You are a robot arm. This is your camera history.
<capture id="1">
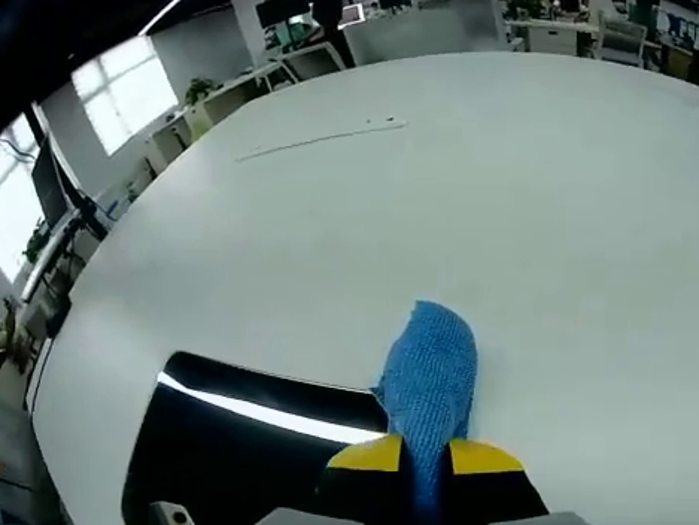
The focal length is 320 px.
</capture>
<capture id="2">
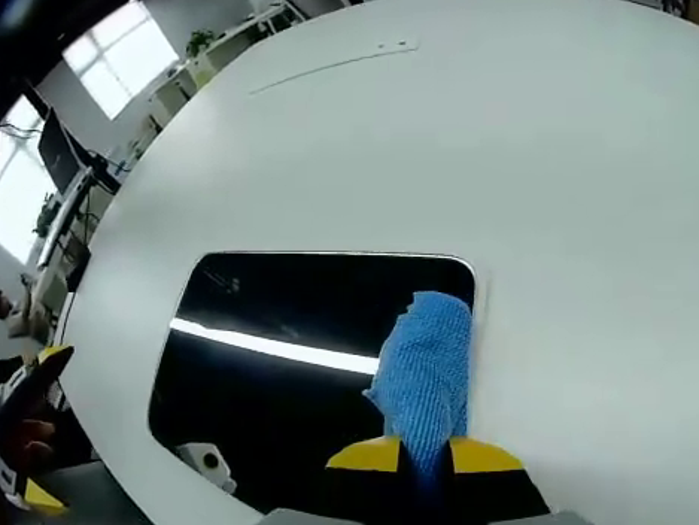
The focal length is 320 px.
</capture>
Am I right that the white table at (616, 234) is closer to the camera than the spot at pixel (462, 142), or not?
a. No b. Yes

b

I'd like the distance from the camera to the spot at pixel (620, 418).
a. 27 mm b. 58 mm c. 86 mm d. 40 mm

c

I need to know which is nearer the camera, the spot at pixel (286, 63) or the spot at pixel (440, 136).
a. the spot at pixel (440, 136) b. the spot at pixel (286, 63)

a

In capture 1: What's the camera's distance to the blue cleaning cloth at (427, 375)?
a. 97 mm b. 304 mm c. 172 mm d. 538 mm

a

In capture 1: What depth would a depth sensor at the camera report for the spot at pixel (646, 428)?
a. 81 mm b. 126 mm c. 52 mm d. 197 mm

a

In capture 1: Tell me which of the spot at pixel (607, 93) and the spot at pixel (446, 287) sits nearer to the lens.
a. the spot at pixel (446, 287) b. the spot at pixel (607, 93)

a

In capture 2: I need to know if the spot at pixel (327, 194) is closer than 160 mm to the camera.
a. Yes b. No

b

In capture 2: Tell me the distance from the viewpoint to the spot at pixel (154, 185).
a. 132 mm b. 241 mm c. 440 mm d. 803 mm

c

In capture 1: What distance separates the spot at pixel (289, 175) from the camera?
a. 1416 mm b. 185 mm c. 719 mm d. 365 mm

d

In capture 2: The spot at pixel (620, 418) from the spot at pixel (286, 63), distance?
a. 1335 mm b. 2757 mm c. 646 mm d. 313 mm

c

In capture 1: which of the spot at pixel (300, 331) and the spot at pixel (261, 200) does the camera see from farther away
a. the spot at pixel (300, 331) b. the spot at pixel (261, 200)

b

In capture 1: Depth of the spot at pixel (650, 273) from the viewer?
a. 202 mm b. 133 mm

b

